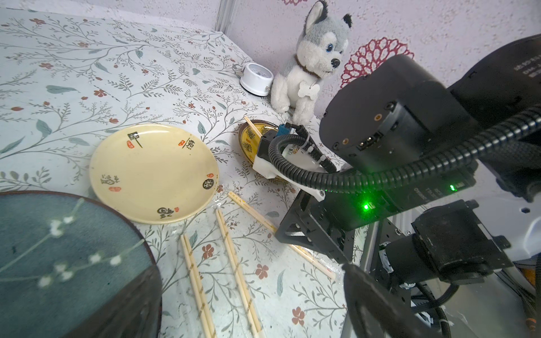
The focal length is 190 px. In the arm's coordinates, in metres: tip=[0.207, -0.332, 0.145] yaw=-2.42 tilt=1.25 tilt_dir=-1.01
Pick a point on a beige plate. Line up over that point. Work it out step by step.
Beige plate: pixel (153, 164)
Spot straight below the gripper: (200, 313)
Gap right in the image ≈ -0.094 m
Gap up in the image ≈ 0.149 m
Image right, in the arm's axes = (cos(yaw), sin(yaw)) = (cos(-2.42), sin(-2.42)) = (-0.751, -0.661)
Image up, in the arm's axes = (-sin(yaw), cos(yaw)) = (0.661, -0.751)
Move = gap right × image right + gap up × image up = -0.094 × (-0.751, -0.661) + 0.149 × (0.661, -0.751) = (0.169, -0.050) m
New position = tip + move = (0.207, -0.332) + (0.169, -0.050) = (0.376, -0.382) m
Length of the move = √(0.169² + (-0.050)²) = 0.176 m
Lined up to begin with (within 0.02 m)? 0.176 ≥ 0.02, so no
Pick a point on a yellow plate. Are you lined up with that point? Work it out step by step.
Yellow plate: pixel (248, 141)
Spot straight below the gripper: (200, 313)
Gap right in the image ≈ 0.043 m
Gap up in the image ≈ 0.263 m
Image right, in the arm's axes = (cos(yaw), sin(yaw)) = (cos(-2.42), sin(-2.42)) = (-0.751, -0.661)
Image up, in the arm's axes = (-sin(yaw), cos(yaw)) = (0.661, -0.751)
Move = gap right × image right + gap up × image up = 0.043 × (-0.751, -0.661) + 0.263 × (0.661, -0.751) = (0.142, -0.226) m
New position = tip + move = (0.207, -0.332) + (0.142, -0.226) = (0.349, -0.558) m
Length of the move = √(0.142² + (-0.226)²) = 0.267 m
Lined up (within 0.02 m)? 0.267 ≥ 0.02, so no
